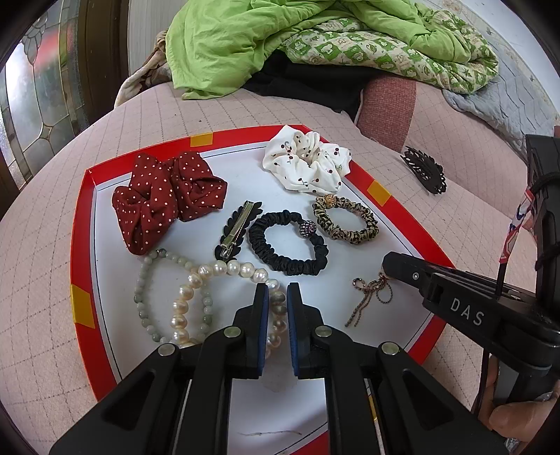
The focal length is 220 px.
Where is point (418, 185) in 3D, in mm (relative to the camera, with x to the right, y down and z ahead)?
(230, -79, 292)

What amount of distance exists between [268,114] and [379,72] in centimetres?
28.1

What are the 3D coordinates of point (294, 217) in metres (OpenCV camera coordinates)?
(0.013, -0.013, 0.169)

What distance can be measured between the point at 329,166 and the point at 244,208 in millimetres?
90

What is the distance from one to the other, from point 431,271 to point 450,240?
17.5cm

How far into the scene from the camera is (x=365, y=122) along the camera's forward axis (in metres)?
0.403

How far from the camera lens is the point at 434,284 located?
0.316ft

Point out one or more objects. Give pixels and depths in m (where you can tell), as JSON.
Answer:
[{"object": "leaf hair clip", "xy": [238, 231], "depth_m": 0.152}, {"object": "pearl bracelet", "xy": [224, 268]}, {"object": "black scrunchie", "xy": [291, 266], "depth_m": 0.141}, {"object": "green bead bracelet", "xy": [142, 308]}, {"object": "red tray", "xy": [82, 245]}]

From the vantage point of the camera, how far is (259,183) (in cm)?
19.9

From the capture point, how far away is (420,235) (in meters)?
0.173

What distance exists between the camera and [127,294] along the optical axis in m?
0.114

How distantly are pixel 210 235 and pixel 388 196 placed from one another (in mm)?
170

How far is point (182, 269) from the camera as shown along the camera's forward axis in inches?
5.22

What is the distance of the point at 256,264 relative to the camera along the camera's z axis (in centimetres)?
14.4

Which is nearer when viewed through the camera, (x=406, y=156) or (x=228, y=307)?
(x=228, y=307)

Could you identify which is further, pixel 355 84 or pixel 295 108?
pixel 355 84

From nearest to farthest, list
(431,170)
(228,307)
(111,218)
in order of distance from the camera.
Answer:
(228,307) < (111,218) < (431,170)

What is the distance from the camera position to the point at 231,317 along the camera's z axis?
0.119 m
